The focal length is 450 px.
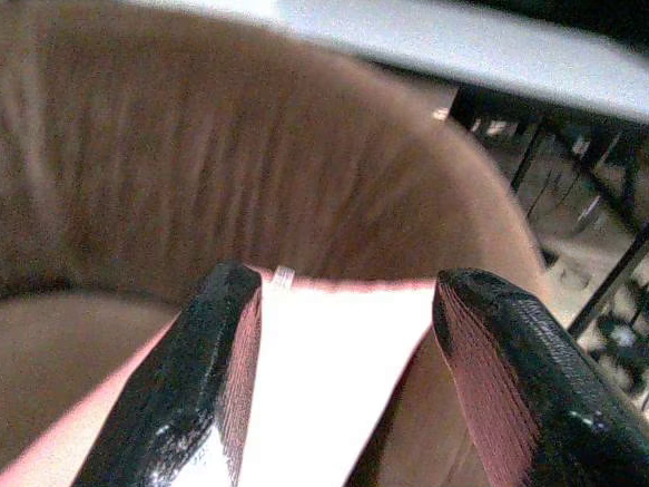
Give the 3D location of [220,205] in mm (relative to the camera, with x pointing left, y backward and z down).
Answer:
(122, -530, -44)

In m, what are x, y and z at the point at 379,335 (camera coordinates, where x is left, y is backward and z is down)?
(-0.043, -0.355, 0.073)

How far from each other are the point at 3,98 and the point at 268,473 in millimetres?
488

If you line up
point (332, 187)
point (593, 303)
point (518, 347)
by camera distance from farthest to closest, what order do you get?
point (593, 303), point (332, 187), point (518, 347)

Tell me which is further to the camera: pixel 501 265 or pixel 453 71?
pixel 453 71

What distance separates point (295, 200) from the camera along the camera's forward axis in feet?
1.669

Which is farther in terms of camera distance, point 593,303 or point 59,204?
point 593,303

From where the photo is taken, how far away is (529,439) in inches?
2.46

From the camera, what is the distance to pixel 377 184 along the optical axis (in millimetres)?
475

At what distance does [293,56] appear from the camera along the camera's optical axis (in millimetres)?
525

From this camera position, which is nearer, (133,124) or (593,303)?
(133,124)

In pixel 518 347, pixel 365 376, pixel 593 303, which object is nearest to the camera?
pixel 518 347

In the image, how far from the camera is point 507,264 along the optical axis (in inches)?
15.38

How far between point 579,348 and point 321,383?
0.912 ft

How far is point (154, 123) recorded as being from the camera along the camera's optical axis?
20.40 inches

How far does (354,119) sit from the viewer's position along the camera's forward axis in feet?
1.626

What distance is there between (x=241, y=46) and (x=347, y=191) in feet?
0.708

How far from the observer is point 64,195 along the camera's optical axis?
53.2 centimetres

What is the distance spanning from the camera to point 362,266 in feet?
1.540

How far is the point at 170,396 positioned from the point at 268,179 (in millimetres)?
467

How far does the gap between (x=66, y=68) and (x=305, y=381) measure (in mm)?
448

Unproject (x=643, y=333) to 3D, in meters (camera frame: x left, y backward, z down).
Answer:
(-0.897, -1.279, 0.253)

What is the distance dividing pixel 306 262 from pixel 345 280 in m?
0.055
